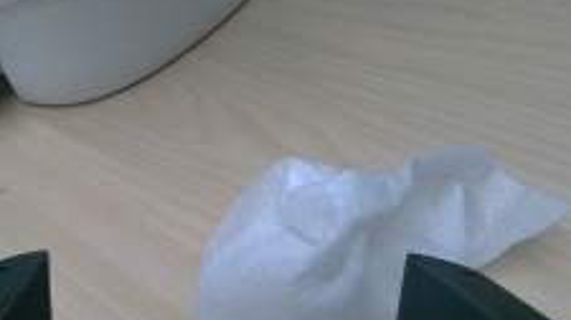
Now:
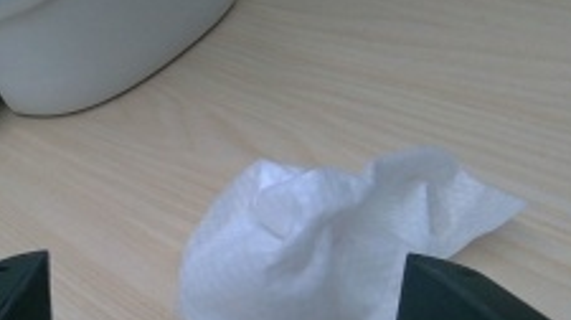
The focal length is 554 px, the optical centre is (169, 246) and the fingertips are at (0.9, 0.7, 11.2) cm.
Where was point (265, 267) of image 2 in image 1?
[294, 274]
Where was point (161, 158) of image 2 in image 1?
[178, 152]
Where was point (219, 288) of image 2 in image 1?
[243, 294]
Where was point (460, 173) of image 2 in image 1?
[496, 173]
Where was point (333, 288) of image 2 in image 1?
[365, 296]
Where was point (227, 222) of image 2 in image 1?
[250, 222]
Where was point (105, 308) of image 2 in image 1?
[119, 311]
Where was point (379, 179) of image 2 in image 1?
[416, 179]
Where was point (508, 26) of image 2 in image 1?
[545, 16]
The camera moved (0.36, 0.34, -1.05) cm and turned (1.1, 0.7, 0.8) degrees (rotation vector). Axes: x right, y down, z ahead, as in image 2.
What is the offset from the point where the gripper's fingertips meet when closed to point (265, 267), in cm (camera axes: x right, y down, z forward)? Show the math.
Same point in image 1: (294, 274)
Lens distortion: small
With the camera's turn undone = (294, 274) rotated by (-1.1, -0.7, -0.8) degrees = (287, 283)
Parallax in x = 287 - 265 = 22 px
Pixels from centre = 287 - 169 = 118 px
Depth = (focal length * move right - pixels from centre * move ahead) / parallax = (554 * 0.36 - 118 * (-1.05)) / 22 = (199.44 - (-123.9)) / 22 = 323.34 / 22 = 14.7 cm
Right of the camera = (x - centre x) * depth / focal length = (265 - 169) * 14.7 / 554 = 2.5 cm
Down from the camera = (y - centre y) * depth / focal length = (267 - 246) * 14.7 / 554 = 0.6 cm
Offset = (right, down, depth) - fingertips = (2.5, 0.6, 14.7) - (0.9, 0.7, 11.2) = (1.6, -0.1, 3.5) cm
Would the fingertips close on that exact spot? no
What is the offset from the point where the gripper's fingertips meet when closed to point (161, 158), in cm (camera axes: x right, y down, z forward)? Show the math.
Same point in image 1: (178, 152)
Lens distortion: small
With the camera's turn undone = (178, 152) rotated by (-1.1, -0.7, -0.8) degrees = (170, 163)
Parallax in x = 170 - 161 = 9 px, too small to triangulate
Depth ≈ 24.4 cm
Right of the camera = (x - centre x) * depth / focal length = (161 - 169) * 24.4 / 554 = -0.4 cm
Down from the camera = (y - centre y) * depth / focal length = (158 - 246) * 24.4 / 554 = -3.9 cm
Offset = (right, down, depth) - fingertips = (-0.4, -3.9, 24.4) - (0.9, 0.7, 11.2) = (-1.3, -4.6, 13.2) cm
Would the fingertips close on that exact spot? no
